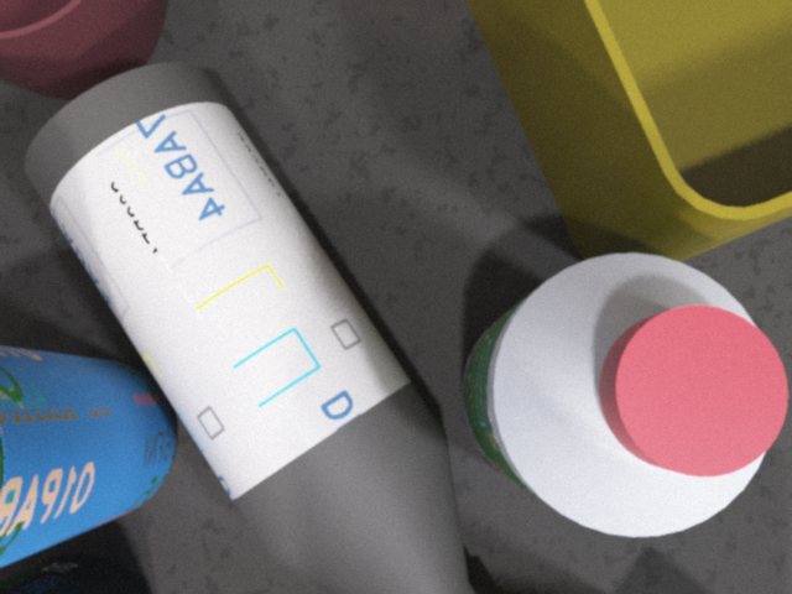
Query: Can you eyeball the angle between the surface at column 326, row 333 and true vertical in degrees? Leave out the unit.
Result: 53
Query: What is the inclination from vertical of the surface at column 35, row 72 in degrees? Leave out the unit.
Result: 3
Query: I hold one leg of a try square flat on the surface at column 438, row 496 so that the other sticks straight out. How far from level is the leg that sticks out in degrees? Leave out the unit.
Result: 35
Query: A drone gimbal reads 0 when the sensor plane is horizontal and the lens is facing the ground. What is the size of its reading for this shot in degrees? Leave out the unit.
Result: 7
